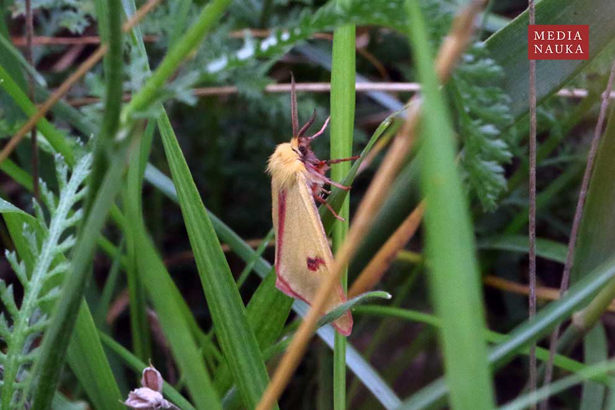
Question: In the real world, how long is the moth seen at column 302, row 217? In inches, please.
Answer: 1.2

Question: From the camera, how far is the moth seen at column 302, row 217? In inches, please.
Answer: 4.2

